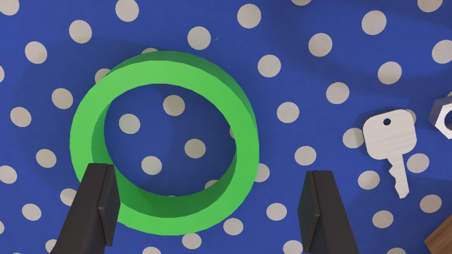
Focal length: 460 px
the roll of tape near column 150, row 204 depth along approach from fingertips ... 9 cm
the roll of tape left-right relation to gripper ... Left
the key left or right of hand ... Right
